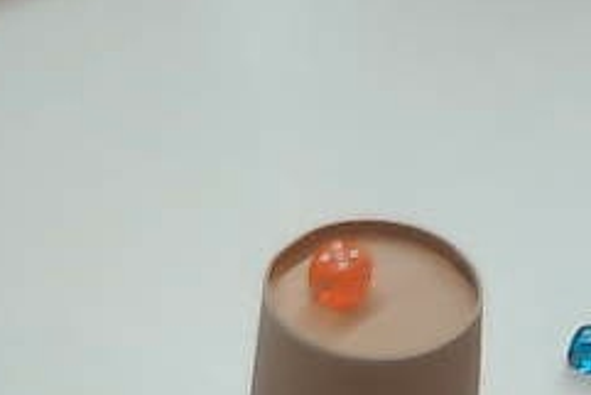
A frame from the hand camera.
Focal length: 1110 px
(1) If columns are counted from the image's left edge, is the blue cube at (x=589, y=354)'s column number minus the tiny orange dice at (x=339, y=268)'s positive or negative?
Solution: positive
(2) In the camera image, which way does the gripper travel when it goes straight from the tiny orange dice at (x=339, y=268) over to the blue cube at (x=589, y=354): left or right?
Solution: right
